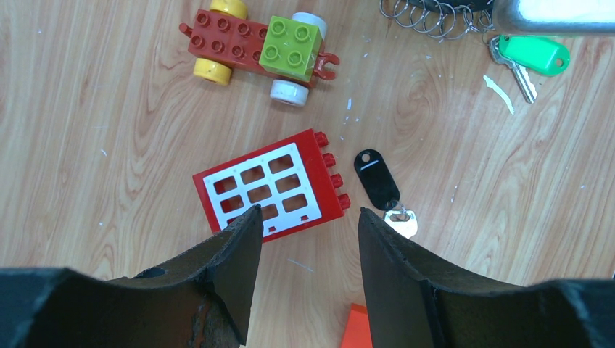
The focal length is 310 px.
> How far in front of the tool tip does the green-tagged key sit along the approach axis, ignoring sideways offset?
Something like 12.2 cm.
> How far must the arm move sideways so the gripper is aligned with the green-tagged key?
Maybe 15.4 cm right.
